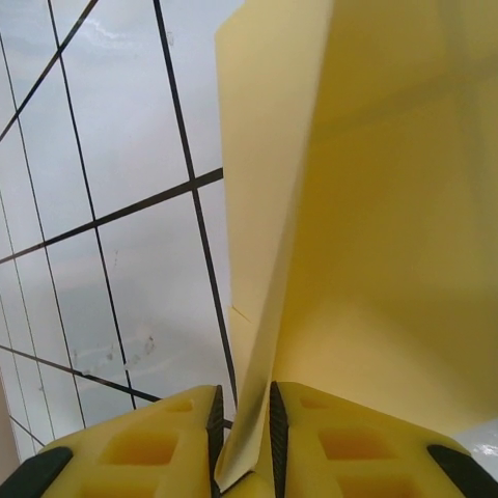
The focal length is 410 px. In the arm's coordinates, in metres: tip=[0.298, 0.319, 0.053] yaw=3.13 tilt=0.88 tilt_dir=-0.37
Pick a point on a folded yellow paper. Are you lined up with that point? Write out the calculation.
Folded yellow paper: pixel (405, 229)
Going straight down, the gripper lands at: (346, 354)
Error right in the image ~ 0.016 m
Error up in the image ~ 0.037 m
Image right, in the arm's axes = (cos(yaw), sin(yaw)) = (cos(3.13), sin(3.13)) = (-1.000, 0.012)
Image up, in the arm's axes = (-sin(yaw), cos(yaw)) = (-0.012, -1.000)
Move = error right * image right + error up * image up = 0.016 * (-1.000, 0.012) + 0.037 * (-0.012, -1.000) = (-0.016, -0.037) m
Target = tip + move = (0.298, 0.319) + (-0.016, -0.037) = (0.282, 0.282) m
Length of the move = sqrt((-0.016)**2 + (-0.037)**2) = 0.040 m
Lined up (within 0.02 m)? 0.040 >= 0.02, so no
